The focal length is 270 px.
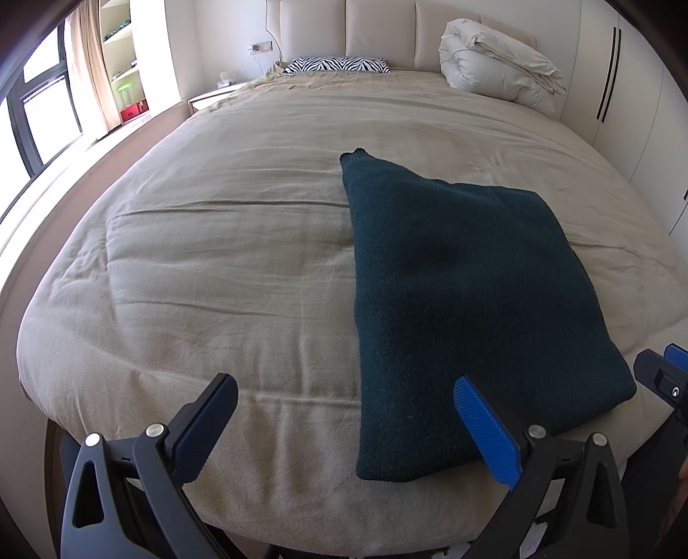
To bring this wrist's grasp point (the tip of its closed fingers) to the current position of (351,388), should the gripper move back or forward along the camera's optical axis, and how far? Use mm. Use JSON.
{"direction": "forward", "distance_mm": 26}

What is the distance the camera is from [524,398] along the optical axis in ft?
0.363

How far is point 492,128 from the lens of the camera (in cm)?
50.2

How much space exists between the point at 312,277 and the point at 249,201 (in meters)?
0.139

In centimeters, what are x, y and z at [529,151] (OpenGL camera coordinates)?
(44.9, 34.5, -43.7)

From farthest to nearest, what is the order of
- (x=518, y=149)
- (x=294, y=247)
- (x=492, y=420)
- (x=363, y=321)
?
(x=518, y=149) → (x=294, y=247) → (x=363, y=321) → (x=492, y=420)

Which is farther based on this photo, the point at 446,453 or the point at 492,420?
the point at 446,453

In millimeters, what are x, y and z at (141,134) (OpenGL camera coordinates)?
(-1154, 940, -985)

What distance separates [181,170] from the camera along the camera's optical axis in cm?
34.7

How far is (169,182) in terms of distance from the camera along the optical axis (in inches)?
12.67

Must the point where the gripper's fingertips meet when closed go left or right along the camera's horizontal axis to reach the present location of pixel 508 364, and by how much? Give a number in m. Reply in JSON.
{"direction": "right", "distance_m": 0.093}

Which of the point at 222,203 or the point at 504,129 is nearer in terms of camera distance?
the point at 222,203

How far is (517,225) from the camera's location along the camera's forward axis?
0.179 meters

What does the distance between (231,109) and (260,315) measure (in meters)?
0.742

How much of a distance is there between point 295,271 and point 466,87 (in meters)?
1.359

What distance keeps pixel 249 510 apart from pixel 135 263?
26.0cm

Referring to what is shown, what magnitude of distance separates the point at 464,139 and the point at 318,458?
557 millimetres

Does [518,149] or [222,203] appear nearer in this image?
[222,203]

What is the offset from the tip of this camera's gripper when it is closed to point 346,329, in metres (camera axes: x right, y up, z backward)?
(0.005, 0.012, -0.050)

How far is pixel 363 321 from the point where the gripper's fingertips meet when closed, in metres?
0.028

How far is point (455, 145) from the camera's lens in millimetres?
385

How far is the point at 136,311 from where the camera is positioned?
0.188 meters

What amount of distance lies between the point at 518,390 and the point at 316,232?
20.5cm

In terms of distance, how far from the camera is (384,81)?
86.2 centimetres

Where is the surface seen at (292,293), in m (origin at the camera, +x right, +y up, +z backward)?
(-0.036, 0.002, -0.199)

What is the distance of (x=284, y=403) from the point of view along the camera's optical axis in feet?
0.491

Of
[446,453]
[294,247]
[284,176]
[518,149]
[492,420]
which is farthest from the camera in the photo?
[518,149]
